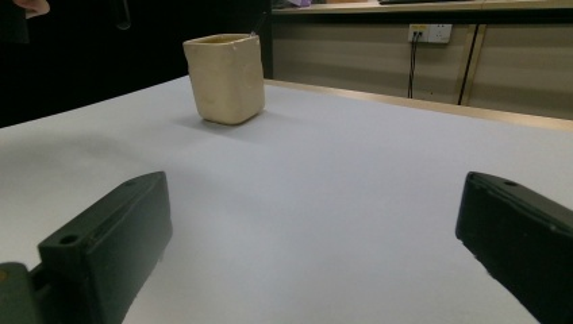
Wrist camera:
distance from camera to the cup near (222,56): 354mm
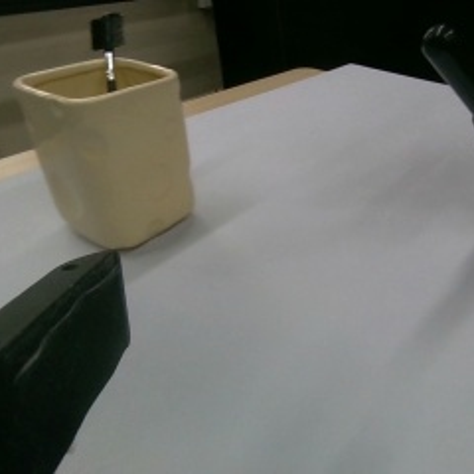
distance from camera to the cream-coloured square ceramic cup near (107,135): 247mm
